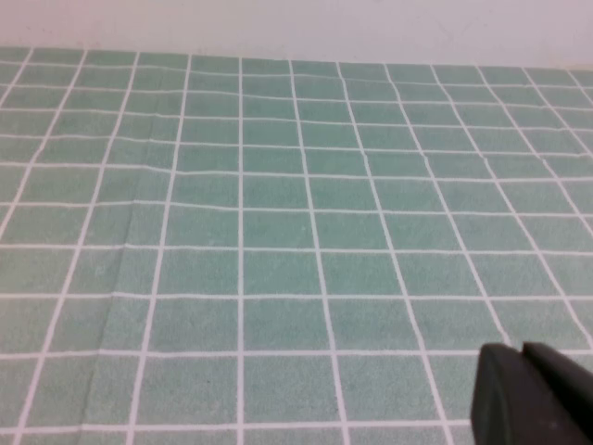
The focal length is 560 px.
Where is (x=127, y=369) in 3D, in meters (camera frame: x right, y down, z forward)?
(-0.078, 0.068, 0.272)

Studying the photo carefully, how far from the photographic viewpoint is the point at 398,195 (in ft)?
1.316

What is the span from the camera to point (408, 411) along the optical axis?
26.8cm

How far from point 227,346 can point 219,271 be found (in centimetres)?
5.4

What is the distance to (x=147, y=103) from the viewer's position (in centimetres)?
46.8

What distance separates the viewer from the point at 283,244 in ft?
1.149

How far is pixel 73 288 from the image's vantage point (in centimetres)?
30.8

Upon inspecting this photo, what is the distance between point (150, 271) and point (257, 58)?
305 mm

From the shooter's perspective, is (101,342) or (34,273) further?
(34,273)

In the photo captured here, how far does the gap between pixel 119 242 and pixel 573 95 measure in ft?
1.488

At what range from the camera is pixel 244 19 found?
533mm

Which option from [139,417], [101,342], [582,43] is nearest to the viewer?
[139,417]

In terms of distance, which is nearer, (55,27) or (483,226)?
(483,226)

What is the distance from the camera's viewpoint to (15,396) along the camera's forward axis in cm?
25.7

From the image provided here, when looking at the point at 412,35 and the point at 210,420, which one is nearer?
the point at 210,420

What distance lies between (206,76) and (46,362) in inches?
12.57

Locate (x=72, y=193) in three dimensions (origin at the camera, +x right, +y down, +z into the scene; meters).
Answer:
(-0.142, -0.024, 0.370)

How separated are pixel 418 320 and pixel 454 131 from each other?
224mm

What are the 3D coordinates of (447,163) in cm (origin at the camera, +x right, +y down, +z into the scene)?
(12.3, -5.1, 43.8)

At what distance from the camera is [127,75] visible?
50.2cm

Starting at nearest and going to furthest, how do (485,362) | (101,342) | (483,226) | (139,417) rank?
1. (485,362)
2. (139,417)
3. (101,342)
4. (483,226)

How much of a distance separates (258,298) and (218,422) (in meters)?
0.078

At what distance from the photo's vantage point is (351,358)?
0.288 meters
